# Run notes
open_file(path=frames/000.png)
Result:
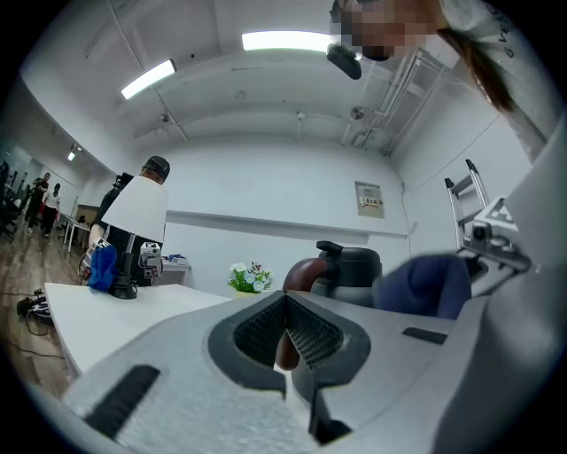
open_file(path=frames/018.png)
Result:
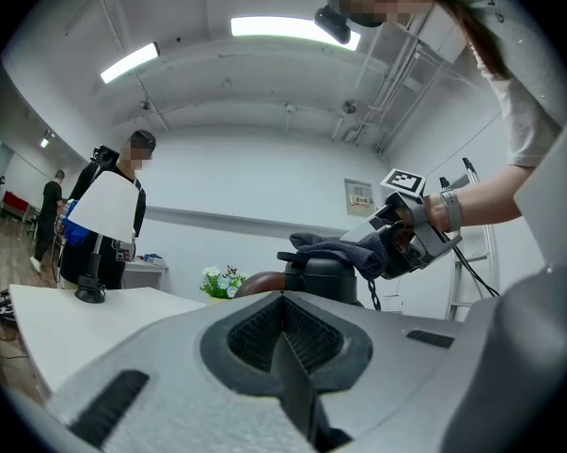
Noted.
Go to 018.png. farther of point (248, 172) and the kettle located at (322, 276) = point (248, 172)
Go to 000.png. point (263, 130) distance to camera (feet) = 7.0
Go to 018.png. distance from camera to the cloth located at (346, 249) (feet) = 0.5
